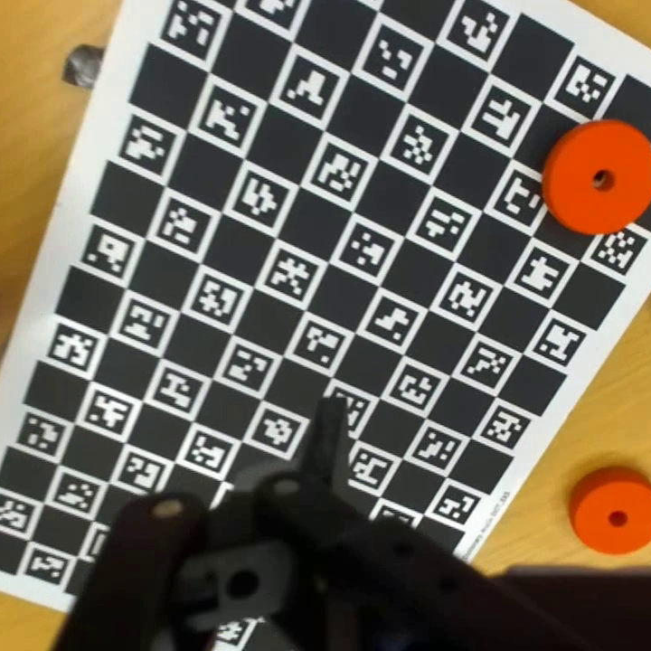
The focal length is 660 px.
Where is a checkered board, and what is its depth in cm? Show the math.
Pixel: (310, 250)
Endpoints: (52, 219), (580, 394)
Span in pixels = √((580 - 52)² + (394 - 219)²) = 556 px
Real span ≈ 19.9 cm
Depth = focal length · real span / span in pixels = 660 · 19.9 / 556 = 23.6 cm
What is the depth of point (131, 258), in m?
0.230
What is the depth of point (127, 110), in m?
0.213
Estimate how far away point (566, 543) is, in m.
0.287
